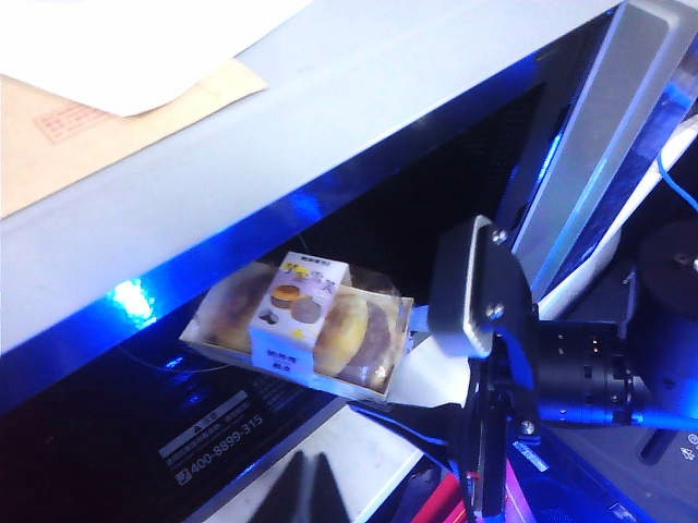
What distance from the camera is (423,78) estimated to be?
17.7 centimetres

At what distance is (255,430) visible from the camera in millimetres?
318

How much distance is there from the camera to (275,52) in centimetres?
18.2

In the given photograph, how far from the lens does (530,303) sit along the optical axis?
0.875 feet

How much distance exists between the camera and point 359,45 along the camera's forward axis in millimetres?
188

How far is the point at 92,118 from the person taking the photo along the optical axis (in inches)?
6.09

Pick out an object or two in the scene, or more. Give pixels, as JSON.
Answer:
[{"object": "box", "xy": [300, 328]}]

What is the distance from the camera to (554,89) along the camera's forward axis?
0.239 meters

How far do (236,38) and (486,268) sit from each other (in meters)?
0.142

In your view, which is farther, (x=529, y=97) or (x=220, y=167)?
(x=529, y=97)

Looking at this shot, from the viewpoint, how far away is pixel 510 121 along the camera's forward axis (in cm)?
25.8

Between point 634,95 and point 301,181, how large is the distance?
198 mm

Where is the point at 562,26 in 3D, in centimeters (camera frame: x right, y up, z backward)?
(8.3, 9.6, -20.3)

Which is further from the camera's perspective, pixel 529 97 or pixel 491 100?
pixel 529 97

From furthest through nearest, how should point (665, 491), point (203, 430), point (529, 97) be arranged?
point (665, 491) → point (203, 430) → point (529, 97)

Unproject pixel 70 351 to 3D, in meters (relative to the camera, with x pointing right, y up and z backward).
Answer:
(-0.074, -0.023, -0.127)

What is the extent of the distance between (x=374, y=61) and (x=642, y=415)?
0.719 ft

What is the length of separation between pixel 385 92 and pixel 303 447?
0.267 metres
